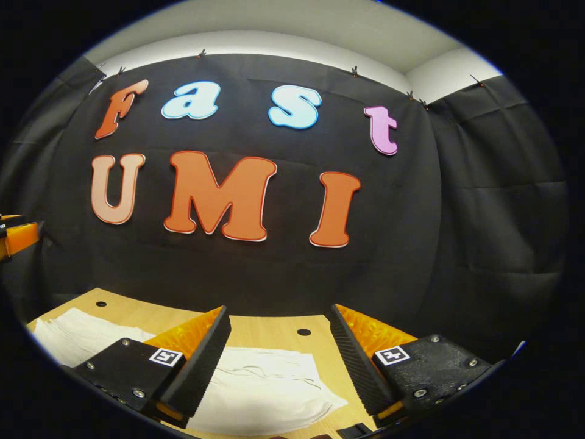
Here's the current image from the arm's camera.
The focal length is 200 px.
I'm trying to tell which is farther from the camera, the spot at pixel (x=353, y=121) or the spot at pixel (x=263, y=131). The spot at pixel (x=353, y=121).
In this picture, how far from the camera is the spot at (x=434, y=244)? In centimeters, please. 99.3 cm.
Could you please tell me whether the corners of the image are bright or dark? The corners of the image are dark.
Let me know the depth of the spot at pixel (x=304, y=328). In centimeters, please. 66.2 cm.
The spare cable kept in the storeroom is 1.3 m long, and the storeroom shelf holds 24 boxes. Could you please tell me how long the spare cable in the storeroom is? The spare cable is 1.3 m long.
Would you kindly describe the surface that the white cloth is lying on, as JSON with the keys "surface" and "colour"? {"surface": "table", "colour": "light brown"}
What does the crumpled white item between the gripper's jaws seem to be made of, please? It seems to be made of fabric.
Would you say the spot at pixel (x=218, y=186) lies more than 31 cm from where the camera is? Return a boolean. True
